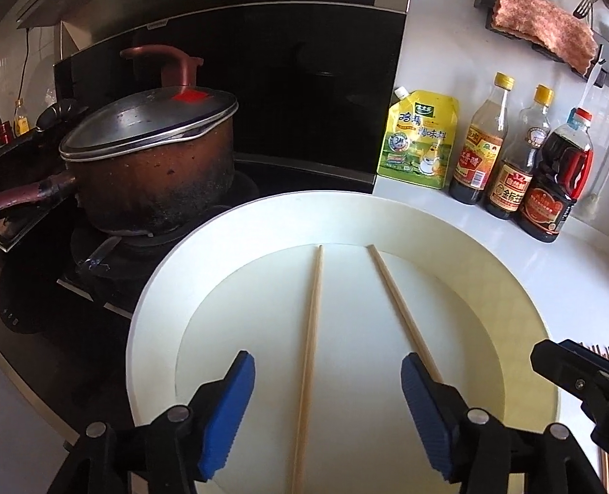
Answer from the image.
> How far does pixel 213,257 sit from pixel 531,144 in cm?
49.0 centimetres
> How far does pixel 463,261 sit from pixel 523,175 in cm?
28.9 centimetres
> How far does pixel 113,415 sit from pixel 452,367 in cm?
27.5 centimetres
> Camera-to-pixel 452,367 range in cm?
19.8 centimetres
> What depth does the camera see pixel 531,144 at in cm?
35.9 centimetres
> Tell me the distance from the camera to pixel 113,415. Give it in cm.
17.0 centimetres
> Which one is deeper in the image, pixel 213,257 or pixel 533,187?
pixel 533,187
> Compare the depth of pixel 463,261 and pixel 523,175; which is closer to the camera?
pixel 463,261
